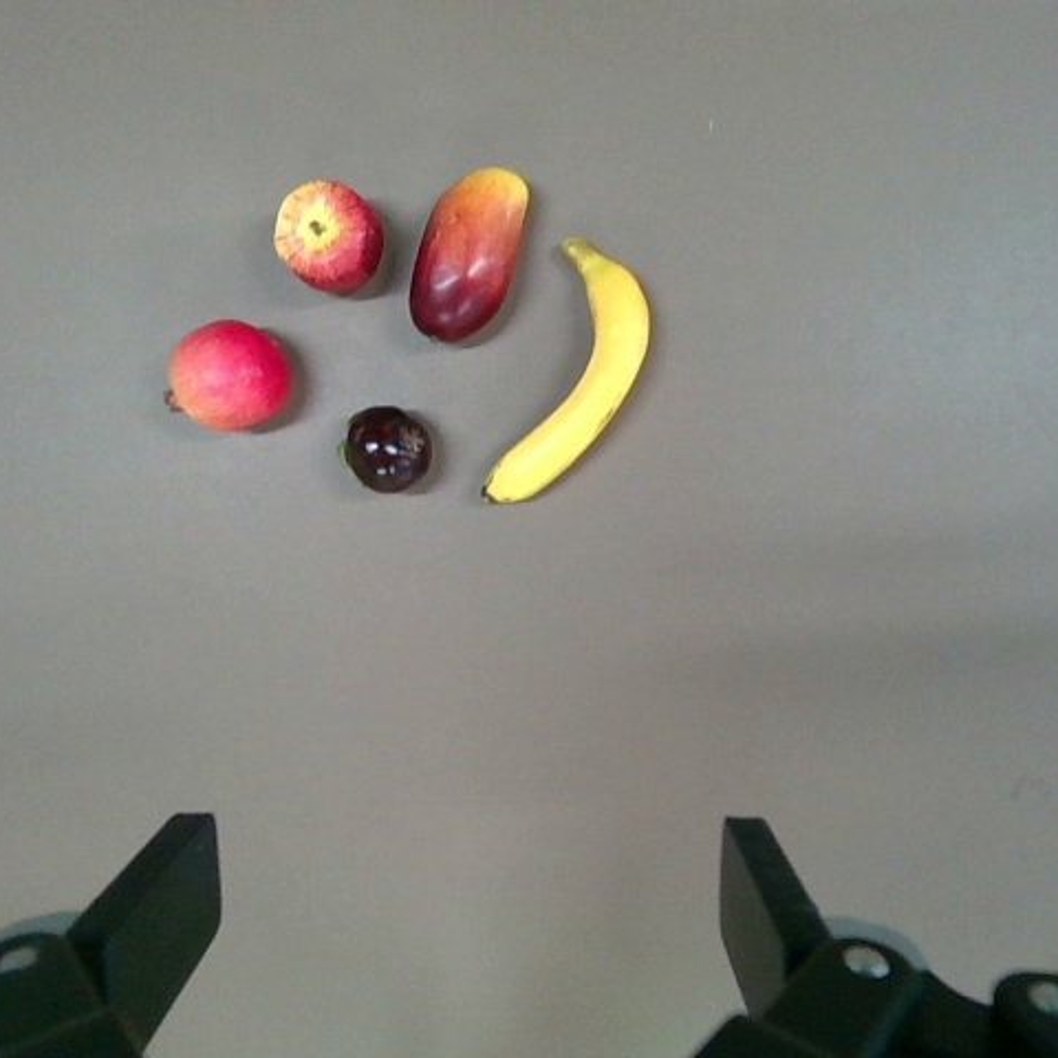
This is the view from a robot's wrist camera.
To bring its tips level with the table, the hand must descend four hundred sixty-seven millimetres.
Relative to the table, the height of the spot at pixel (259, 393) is fifty millimetres.
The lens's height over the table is six hundred twenty-four millimetres.
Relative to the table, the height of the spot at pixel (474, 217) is fifty-one millimetres.
